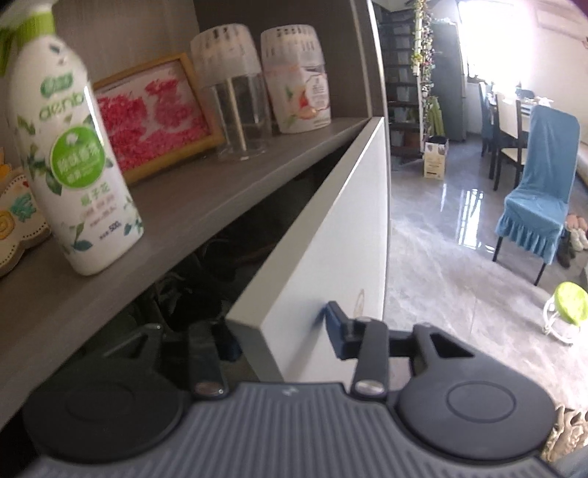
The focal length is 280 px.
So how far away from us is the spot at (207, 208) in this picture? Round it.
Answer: I'd say 8 inches.
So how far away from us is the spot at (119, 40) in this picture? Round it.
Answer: I'd say 12 inches.
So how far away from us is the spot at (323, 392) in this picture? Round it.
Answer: I'd say 2 inches.
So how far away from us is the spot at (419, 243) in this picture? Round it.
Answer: I'd say 65 inches.
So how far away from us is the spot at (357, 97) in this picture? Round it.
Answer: I'd say 15 inches.
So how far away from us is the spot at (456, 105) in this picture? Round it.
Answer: I'd say 117 inches.
